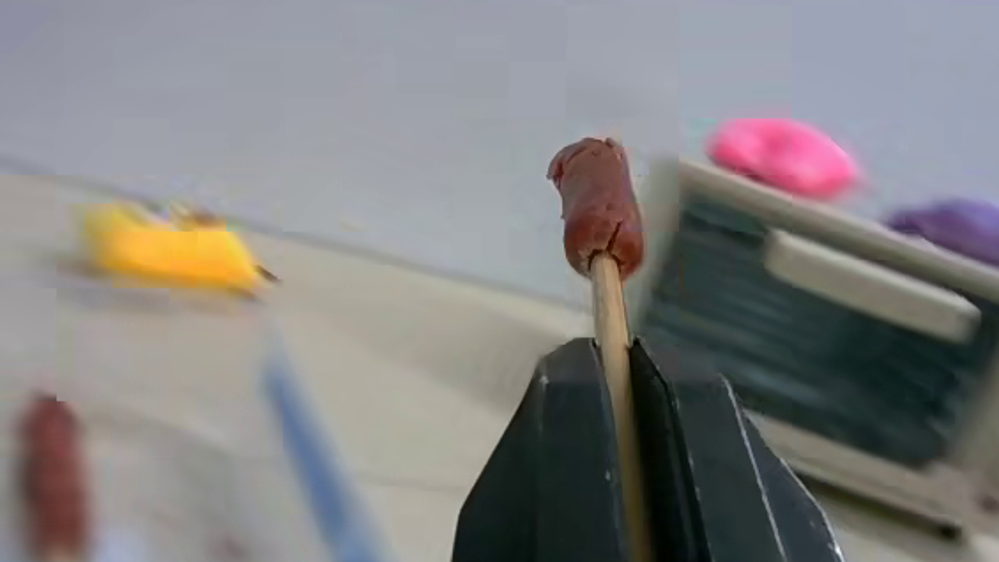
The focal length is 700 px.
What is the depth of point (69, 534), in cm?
21.6
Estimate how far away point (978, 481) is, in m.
0.459
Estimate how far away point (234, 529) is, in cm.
23.8
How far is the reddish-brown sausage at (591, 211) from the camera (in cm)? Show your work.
Real size ≈ 1.4 cm
Edges: (563, 218), (635, 202)
Size in the image = √((635 - 563)² + (218 - 202)²) = 74 px
Distance from the camera = focal length · real size / size in the image = 700 · 1.4 / 74 = 13.2 cm
